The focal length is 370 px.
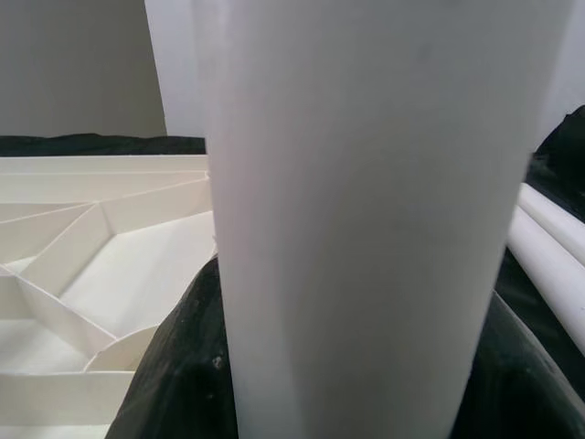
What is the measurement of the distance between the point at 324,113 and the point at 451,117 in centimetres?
1.6

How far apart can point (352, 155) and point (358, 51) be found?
0.48 inches

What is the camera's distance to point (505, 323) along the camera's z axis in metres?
0.064

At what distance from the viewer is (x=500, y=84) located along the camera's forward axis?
1.80 inches

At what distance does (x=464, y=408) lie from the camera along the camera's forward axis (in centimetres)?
6.0

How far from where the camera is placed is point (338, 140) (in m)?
0.047

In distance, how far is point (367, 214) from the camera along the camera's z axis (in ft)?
0.165

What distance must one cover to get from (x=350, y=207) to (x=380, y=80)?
1.6 cm

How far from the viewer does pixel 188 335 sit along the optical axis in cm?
6.1

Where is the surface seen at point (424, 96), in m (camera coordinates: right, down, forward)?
(0.016, -0.014, 0.044)

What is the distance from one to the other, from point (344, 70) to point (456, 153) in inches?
0.71

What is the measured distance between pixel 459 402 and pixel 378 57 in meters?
0.056

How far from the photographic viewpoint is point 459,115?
0.150 feet

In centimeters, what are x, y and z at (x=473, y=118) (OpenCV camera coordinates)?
(2.3, -1.2, 4.6)

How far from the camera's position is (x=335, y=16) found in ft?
0.138

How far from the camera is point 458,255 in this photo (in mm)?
54

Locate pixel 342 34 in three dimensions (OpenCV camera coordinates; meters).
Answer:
(0.006, -0.021, 0.042)
